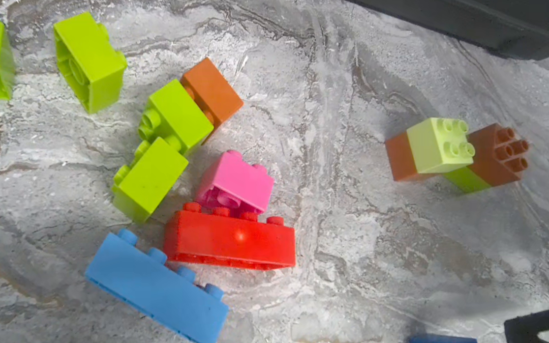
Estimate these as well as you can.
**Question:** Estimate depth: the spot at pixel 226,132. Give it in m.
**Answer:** Roughly 0.213 m

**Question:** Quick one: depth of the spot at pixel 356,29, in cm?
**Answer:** Roughly 31.2 cm

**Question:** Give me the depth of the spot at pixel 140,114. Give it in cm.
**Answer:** Roughly 18.6 cm

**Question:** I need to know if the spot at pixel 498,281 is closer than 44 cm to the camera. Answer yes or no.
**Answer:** Yes

